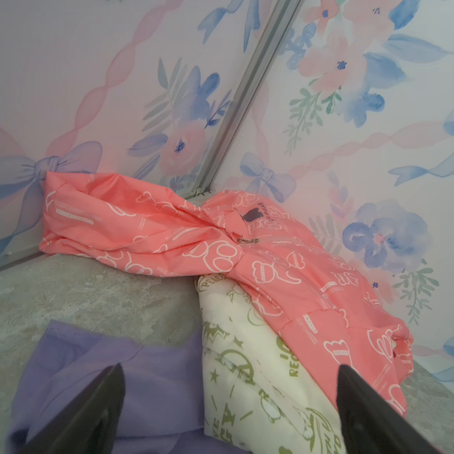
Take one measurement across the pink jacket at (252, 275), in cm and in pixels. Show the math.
True size ≈ 61.2 cm
Edges: (56, 172), (412, 360)
Size in pixels = √((412 - 56)² + (360 - 172)²) = 403 px
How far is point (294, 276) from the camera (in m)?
0.31
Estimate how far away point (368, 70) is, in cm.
45.8
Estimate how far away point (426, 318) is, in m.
0.53
